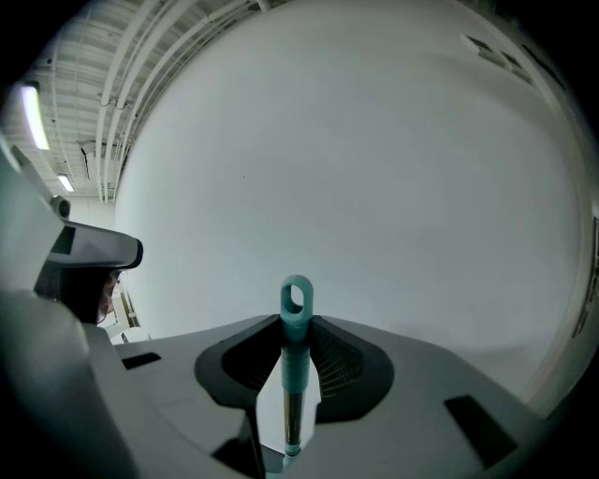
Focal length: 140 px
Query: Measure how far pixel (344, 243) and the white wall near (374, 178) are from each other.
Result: 81 mm.
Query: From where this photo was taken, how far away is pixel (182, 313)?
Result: 302 mm.
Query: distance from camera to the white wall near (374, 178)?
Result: 137 mm.
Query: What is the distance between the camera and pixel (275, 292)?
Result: 189 mm.
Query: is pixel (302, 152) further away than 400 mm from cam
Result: No.
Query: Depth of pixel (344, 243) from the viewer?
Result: 153 mm.
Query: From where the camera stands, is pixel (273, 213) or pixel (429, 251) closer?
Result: Pixel (429, 251).
